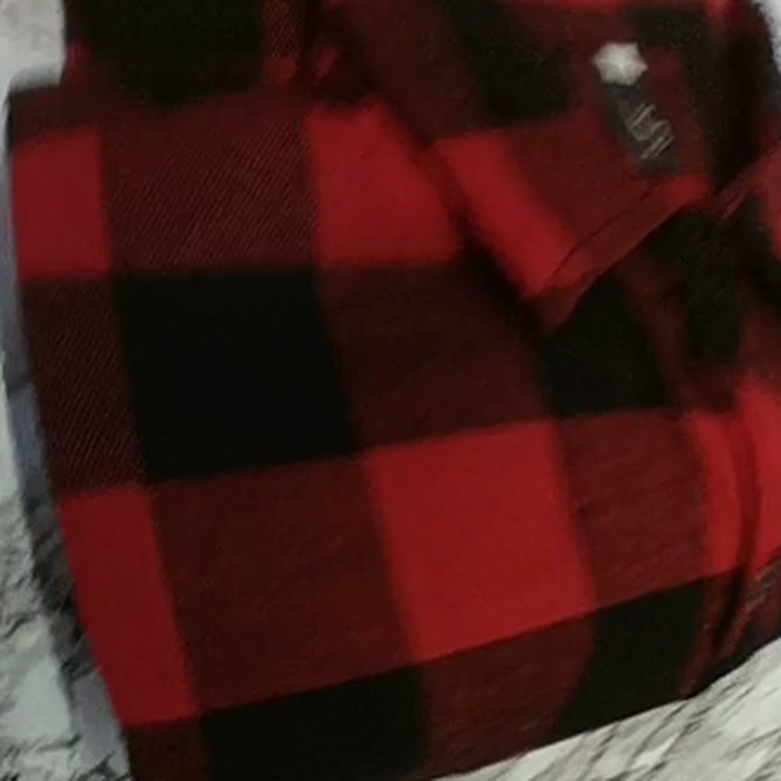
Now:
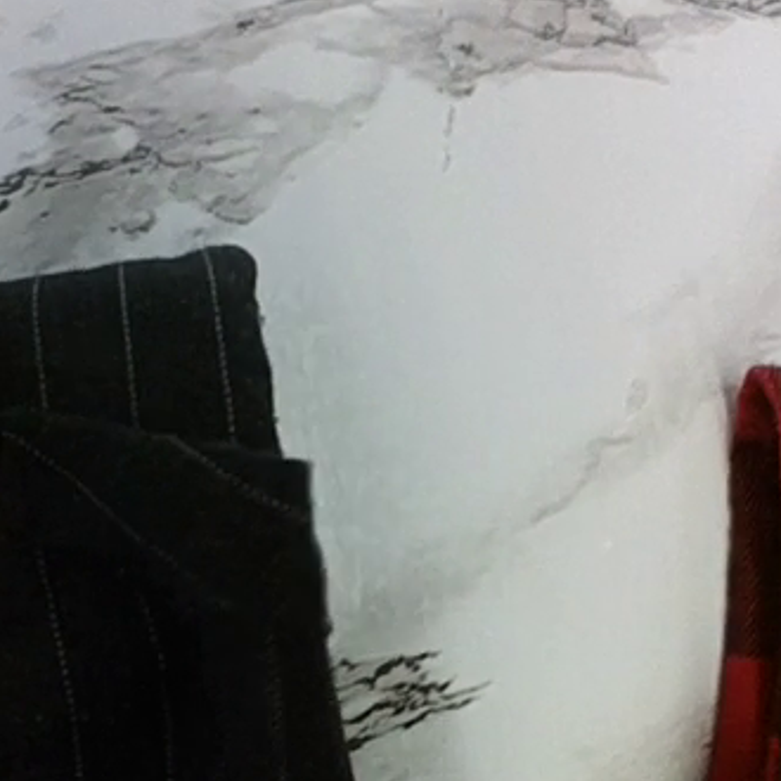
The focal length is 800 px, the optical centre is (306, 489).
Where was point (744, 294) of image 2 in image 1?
hidden
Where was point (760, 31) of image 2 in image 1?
hidden
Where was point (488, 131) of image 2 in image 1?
hidden
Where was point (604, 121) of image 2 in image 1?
hidden
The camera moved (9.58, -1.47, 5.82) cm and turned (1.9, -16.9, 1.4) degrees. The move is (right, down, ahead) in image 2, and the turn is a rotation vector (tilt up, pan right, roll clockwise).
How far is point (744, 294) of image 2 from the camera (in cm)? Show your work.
In image 1: hidden, so can't triangulate
Depth ≈ 12.9 cm
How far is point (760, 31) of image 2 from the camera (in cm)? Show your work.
In image 1: hidden, so can't triangulate
Depth ≈ 13.6 cm
